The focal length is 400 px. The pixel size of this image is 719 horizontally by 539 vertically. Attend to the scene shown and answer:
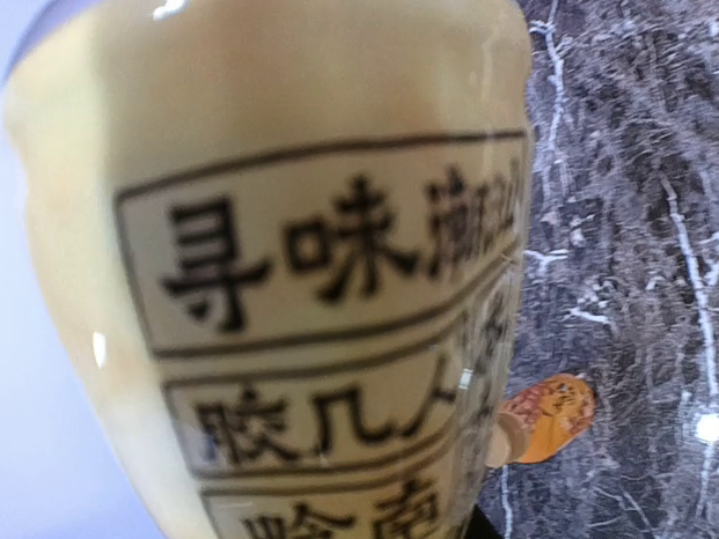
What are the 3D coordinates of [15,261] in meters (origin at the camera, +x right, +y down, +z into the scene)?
(-0.475, -0.011, 0.406)

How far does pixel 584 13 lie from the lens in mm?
279

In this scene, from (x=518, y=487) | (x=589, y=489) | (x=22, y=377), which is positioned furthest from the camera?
(x=22, y=377)

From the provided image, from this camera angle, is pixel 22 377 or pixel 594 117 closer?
pixel 594 117

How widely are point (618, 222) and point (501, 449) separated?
0.206 metres

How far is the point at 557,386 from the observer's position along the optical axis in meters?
0.291

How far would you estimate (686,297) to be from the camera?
0.760ft

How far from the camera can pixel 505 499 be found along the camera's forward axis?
38.3 cm

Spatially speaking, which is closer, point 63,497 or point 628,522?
point 628,522

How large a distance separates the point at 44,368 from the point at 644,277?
70.3cm

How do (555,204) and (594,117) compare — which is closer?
(594,117)

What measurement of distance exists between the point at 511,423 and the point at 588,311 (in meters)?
0.128

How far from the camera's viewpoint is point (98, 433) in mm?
460

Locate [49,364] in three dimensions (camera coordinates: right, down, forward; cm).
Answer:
(-43.5, 13.4, 42.8)

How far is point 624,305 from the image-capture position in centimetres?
28.0

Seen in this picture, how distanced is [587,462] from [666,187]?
25.2 centimetres

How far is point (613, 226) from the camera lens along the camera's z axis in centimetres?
28.7

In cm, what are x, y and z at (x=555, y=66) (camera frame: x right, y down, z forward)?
(19.1, -19.7, 32.0)

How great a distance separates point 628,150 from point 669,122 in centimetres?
4.6

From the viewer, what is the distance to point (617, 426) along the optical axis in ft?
0.909

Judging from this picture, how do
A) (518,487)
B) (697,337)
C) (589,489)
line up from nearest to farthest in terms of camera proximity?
1. (697,337)
2. (589,489)
3. (518,487)

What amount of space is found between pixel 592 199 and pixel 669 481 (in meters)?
0.255

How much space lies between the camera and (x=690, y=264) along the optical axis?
228 millimetres
